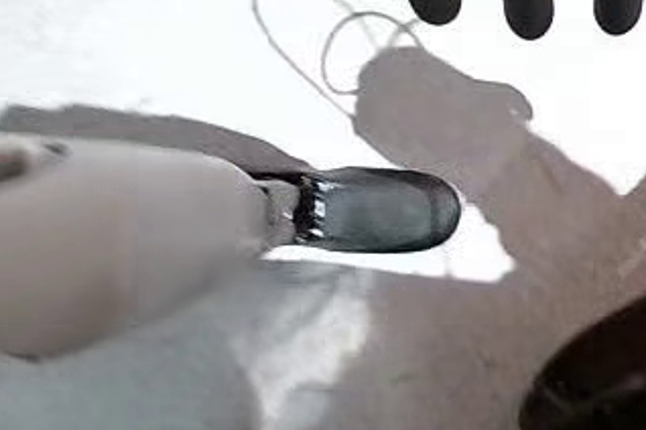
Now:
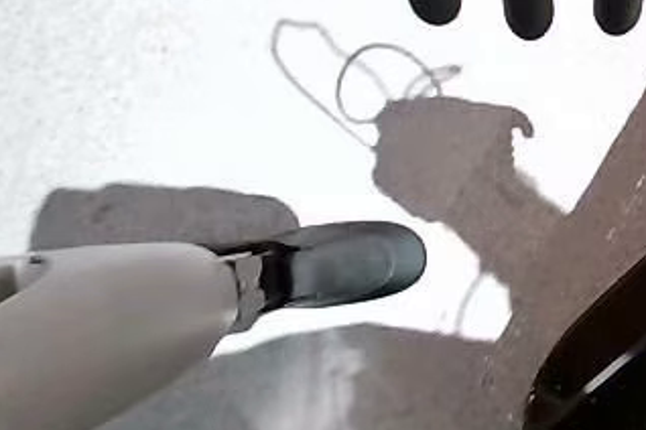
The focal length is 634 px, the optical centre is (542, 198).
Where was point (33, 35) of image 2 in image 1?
out of view
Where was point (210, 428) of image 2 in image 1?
[196, 352]
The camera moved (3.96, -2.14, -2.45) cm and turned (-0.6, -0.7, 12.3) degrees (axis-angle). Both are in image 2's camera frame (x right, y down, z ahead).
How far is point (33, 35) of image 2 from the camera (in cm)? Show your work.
Match in image 1: out of view, so can't triangulate
Estimated depth ≈ 48.4 cm
